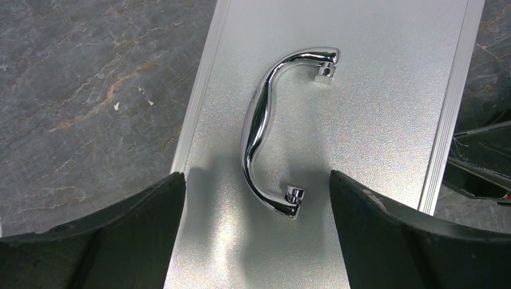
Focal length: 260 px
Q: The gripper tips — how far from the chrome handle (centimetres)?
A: The chrome handle is 7.8 centimeters away.
